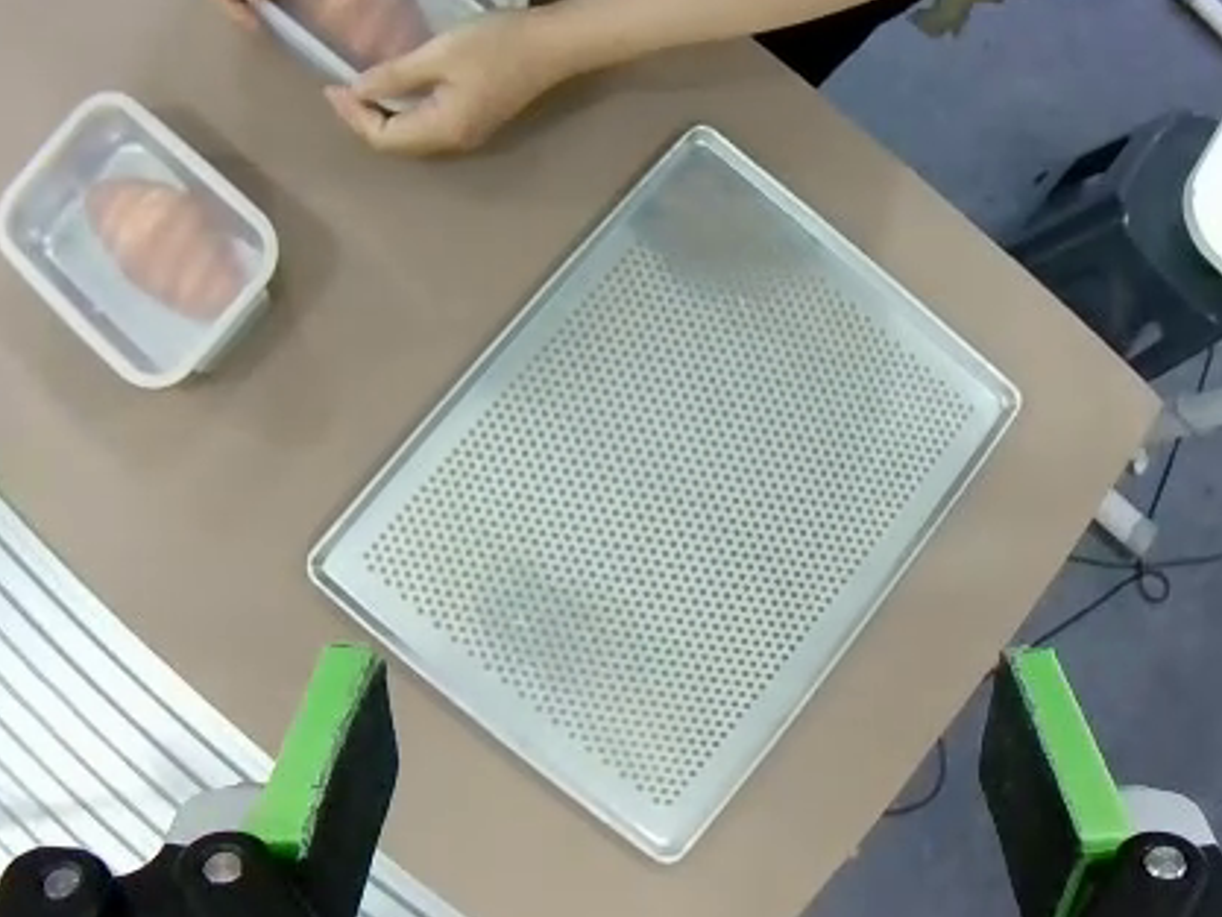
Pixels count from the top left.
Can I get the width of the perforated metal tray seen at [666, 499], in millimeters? 407 mm
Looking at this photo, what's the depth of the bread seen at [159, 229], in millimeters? 622 mm
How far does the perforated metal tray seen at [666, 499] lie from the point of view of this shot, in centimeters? 68.8 cm
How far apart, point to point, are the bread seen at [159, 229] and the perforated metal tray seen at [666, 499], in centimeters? 37.6 cm
